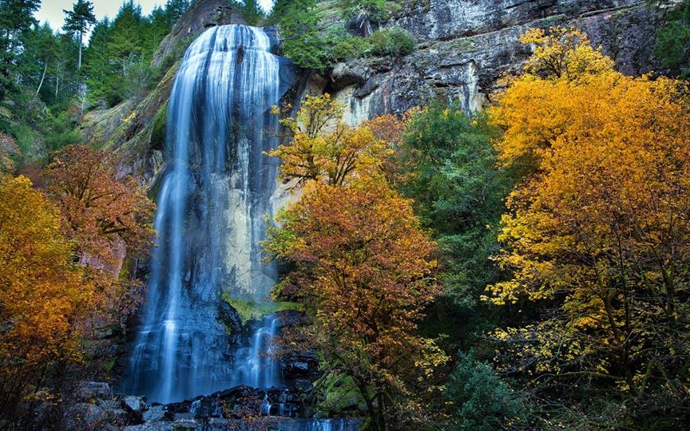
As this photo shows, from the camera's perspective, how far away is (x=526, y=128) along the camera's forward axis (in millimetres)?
17540

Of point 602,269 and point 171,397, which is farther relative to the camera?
point 171,397

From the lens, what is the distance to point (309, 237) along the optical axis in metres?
14.0

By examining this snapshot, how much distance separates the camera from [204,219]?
92.2 ft

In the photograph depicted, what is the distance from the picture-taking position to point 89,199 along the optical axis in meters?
19.2

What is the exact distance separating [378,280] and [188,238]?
737 inches

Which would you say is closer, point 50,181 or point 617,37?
point 50,181

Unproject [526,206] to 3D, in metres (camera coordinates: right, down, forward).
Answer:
(6.38, -0.32, 15.85)

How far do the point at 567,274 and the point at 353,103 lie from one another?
2308 cm

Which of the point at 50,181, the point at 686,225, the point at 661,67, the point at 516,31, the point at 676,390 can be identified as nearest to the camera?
the point at 676,390

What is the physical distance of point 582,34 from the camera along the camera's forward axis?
71.6ft

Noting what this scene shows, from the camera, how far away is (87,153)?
1976 centimetres

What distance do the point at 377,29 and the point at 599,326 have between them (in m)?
29.2

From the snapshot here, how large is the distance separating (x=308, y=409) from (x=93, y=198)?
12.5 metres

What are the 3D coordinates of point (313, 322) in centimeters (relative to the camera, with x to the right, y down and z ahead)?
(-109, 368, 1560)

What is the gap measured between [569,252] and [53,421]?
12840 millimetres

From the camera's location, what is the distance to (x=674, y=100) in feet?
56.4

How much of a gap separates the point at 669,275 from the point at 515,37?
81.2 feet

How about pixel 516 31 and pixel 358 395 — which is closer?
pixel 358 395

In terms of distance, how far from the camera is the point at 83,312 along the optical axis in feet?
50.2

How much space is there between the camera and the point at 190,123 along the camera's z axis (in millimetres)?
29900

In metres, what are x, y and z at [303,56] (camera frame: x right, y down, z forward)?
(-2.88, -10.97, 31.18)

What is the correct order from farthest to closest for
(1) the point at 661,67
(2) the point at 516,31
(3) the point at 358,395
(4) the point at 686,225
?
(2) the point at 516,31, (1) the point at 661,67, (3) the point at 358,395, (4) the point at 686,225
